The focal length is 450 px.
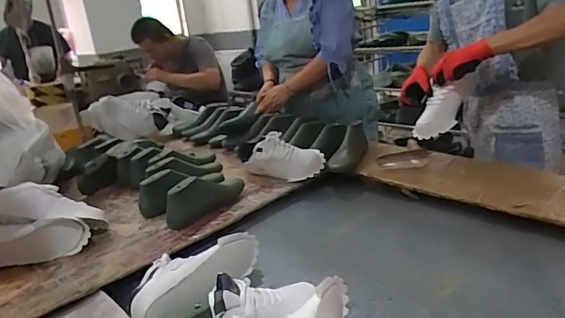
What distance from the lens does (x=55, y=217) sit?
1.025 meters

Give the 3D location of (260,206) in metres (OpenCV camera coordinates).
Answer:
(-0.059, 0.125, 1.197)

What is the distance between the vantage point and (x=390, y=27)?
9.116 ft

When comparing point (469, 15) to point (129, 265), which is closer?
point (129, 265)

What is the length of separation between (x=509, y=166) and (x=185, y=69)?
1.920 metres

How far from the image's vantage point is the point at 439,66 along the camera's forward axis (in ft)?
4.008

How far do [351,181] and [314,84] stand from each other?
578mm

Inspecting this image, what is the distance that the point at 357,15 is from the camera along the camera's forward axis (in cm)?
266.1

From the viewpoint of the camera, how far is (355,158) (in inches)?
52.82

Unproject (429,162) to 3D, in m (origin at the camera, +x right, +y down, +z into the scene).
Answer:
(0.416, 0.009, 1.286)

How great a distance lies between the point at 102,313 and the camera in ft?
2.754

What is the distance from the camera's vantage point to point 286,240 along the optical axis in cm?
106.3

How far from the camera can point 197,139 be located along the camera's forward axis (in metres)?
1.734

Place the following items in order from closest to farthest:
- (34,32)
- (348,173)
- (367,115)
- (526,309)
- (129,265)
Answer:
1. (526,309)
2. (129,265)
3. (348,173)
4. (367,115)
5. (34,32)

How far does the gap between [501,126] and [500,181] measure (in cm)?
23.8

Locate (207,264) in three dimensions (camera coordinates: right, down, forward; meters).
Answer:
(-0.142, 0.198, 0.857)

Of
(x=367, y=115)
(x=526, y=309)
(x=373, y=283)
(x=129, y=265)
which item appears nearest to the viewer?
(x=526, y=309)

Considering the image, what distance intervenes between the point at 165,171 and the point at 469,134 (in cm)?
92.6

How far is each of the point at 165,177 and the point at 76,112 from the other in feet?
2.542

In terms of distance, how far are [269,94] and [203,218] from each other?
710 mm

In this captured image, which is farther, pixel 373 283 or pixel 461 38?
pixel 461 38

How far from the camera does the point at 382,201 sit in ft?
3.935

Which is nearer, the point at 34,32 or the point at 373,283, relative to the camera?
the point at 373,283
